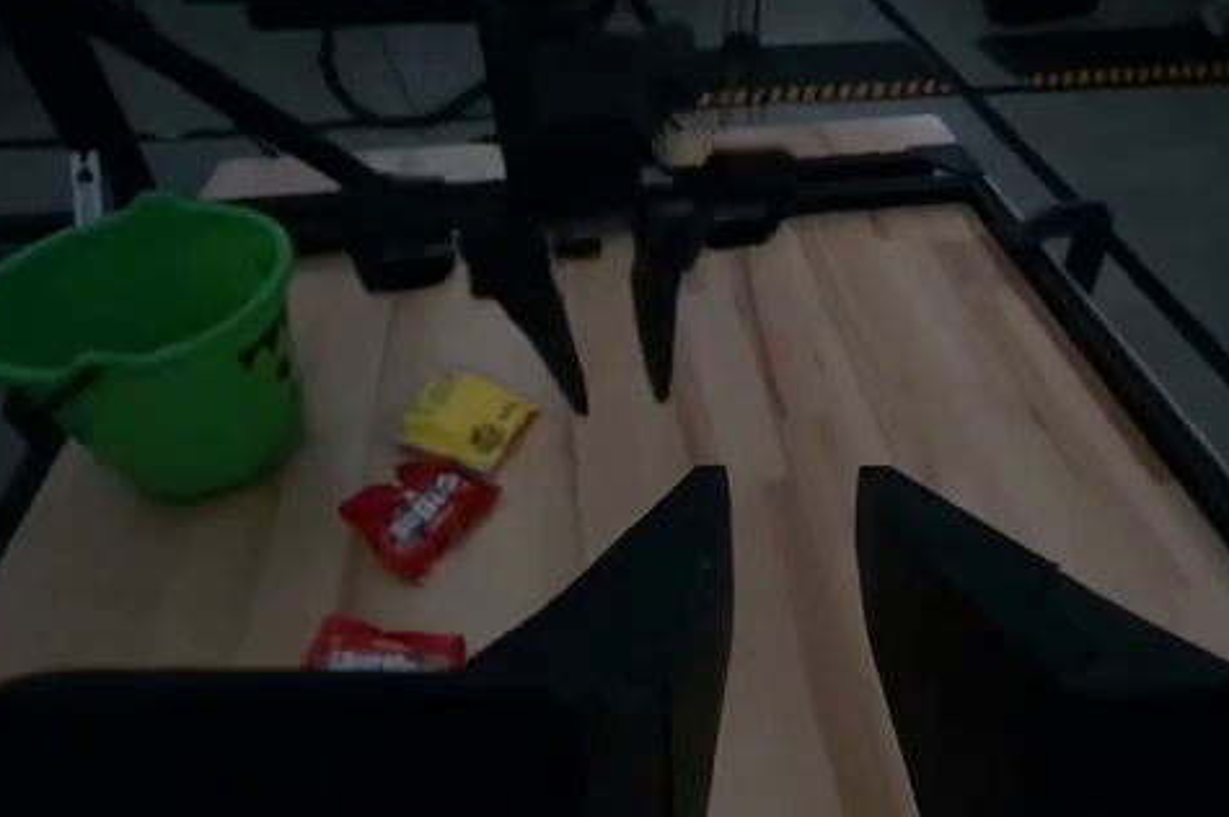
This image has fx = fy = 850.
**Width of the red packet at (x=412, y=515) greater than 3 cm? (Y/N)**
Y

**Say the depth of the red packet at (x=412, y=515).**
49.1 cm

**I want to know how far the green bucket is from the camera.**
52.7 cm

